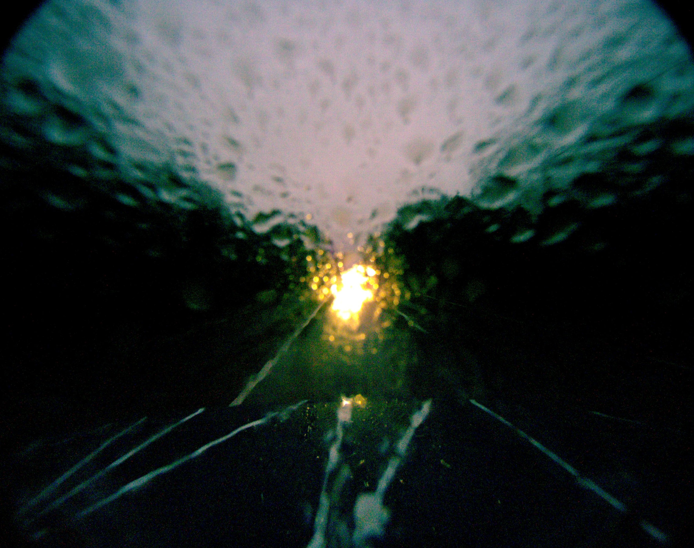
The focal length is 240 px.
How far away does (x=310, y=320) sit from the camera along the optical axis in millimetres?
8939

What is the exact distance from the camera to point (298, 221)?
53358mm

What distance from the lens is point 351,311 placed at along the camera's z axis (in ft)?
36.1

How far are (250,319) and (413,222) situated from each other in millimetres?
39958

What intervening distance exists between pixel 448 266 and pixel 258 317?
26308 mm

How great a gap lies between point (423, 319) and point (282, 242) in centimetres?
2687

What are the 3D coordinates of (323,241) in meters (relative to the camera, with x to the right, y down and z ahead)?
(-6.94, -9.58, 66.53)

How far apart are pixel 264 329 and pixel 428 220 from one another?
131 feet

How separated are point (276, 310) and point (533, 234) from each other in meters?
18.3

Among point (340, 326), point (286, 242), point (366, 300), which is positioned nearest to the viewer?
point (340, 326)

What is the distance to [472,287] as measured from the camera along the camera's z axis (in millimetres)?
20537

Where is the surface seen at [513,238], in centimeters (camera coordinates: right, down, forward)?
(1658, -386, 2445)

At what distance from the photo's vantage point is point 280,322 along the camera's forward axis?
379 inches

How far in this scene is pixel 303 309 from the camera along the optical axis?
12658 millimetres

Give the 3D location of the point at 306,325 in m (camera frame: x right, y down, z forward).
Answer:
(-1.39, 1.61, 8.05)

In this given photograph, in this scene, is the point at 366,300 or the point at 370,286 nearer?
the point at 366,300

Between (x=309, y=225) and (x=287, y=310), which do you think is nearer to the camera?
(x=287, y=310)

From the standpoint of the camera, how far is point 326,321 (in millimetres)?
8803

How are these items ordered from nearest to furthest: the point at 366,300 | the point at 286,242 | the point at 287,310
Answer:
the point at 287,310 < the point at 366,300 < the point at 286,242

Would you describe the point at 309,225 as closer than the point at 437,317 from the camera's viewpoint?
No

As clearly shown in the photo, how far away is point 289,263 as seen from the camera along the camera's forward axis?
36.2m

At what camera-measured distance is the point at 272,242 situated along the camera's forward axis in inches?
1062

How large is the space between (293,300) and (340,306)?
269 inches
